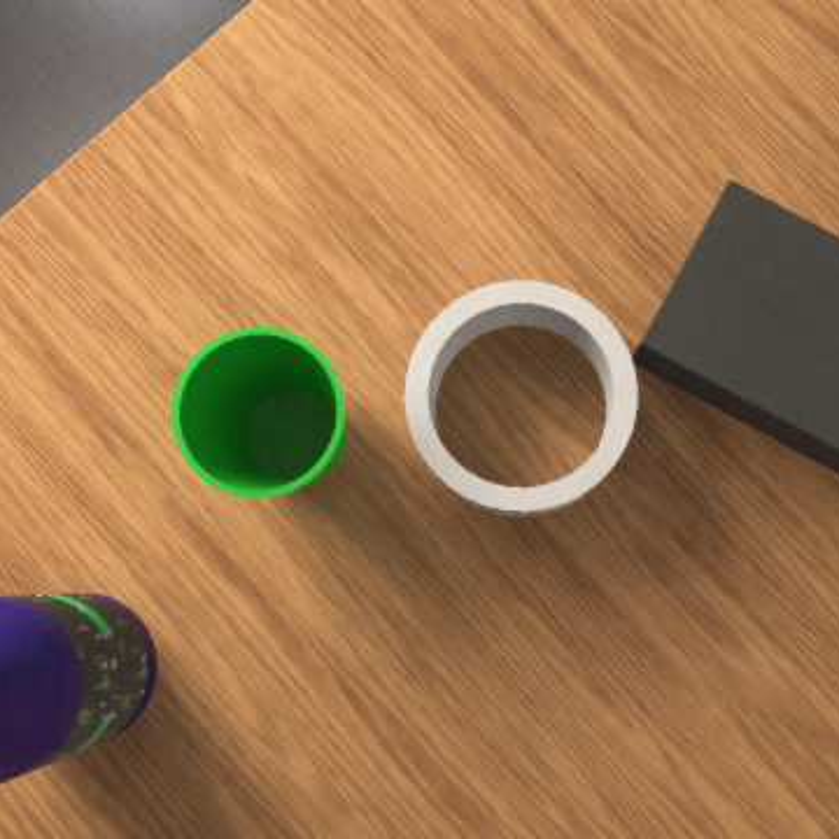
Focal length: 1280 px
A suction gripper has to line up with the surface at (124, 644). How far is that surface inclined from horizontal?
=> 90 deg
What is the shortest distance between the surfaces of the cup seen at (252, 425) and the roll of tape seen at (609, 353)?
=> 1 inch
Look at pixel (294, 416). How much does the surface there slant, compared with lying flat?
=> 0 deg
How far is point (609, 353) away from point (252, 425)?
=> 6 inches
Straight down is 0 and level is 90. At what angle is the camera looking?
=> 8 deg
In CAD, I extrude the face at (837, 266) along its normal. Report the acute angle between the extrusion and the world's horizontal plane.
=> 90 deg
